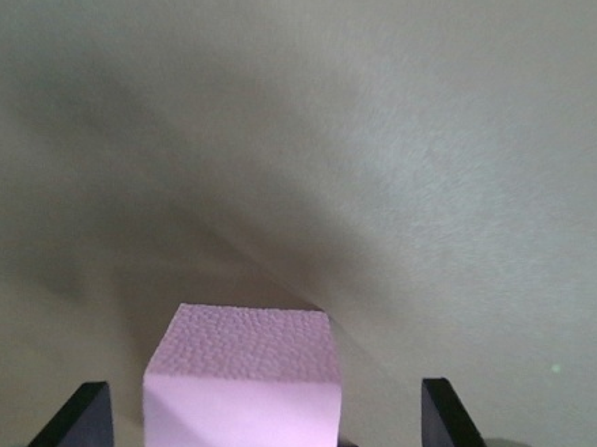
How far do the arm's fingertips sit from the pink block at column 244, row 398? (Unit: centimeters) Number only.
0.8
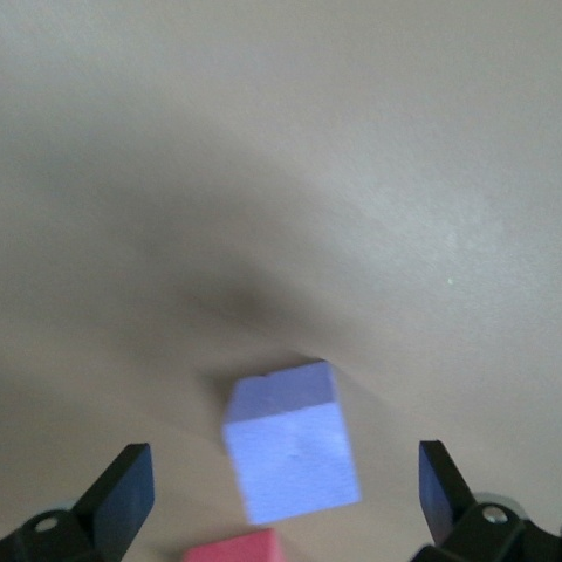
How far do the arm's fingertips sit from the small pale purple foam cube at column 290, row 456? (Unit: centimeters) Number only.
7.5
